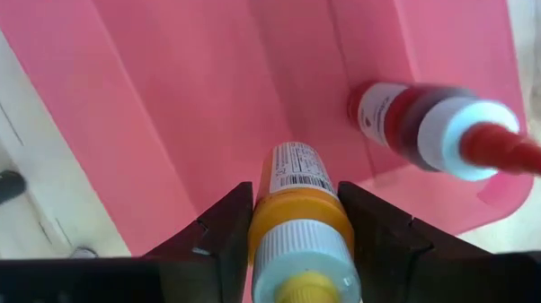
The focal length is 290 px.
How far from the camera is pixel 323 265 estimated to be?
0.234ft

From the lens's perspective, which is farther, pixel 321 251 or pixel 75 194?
pixel 75 194

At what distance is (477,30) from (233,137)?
0.549ft

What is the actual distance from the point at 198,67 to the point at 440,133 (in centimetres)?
13.7

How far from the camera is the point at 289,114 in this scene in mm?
187

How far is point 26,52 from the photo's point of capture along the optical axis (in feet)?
0.567

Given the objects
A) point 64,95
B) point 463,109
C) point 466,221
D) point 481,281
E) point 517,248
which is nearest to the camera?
point 481,281

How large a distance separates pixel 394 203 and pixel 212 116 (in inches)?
5.51

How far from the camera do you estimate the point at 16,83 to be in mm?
177

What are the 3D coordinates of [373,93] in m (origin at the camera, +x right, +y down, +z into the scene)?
(0.055, -0.031, 0.156)

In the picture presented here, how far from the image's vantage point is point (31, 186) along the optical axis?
19.5cm

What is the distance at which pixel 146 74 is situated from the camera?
0.583ft

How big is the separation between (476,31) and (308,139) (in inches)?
4.87

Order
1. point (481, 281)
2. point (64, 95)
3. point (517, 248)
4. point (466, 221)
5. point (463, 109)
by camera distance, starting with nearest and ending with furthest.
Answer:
point (481, 281) < point (463, 109) < point (466, 221) < point (64, 95) < point (517, 248)

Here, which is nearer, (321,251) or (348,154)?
(321,251)

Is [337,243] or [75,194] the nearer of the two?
[337,243]

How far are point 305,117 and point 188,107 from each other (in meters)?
0.075

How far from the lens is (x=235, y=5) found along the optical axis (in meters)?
0.169

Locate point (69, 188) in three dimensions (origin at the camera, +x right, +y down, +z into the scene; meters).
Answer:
(-0.135, 0.025, 0.196)

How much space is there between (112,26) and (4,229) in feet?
0.527

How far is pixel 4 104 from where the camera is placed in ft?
0.592

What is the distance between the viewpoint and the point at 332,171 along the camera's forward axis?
0.198 meters

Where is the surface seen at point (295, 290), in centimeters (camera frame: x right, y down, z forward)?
(0.6, 3.3, 6.8)
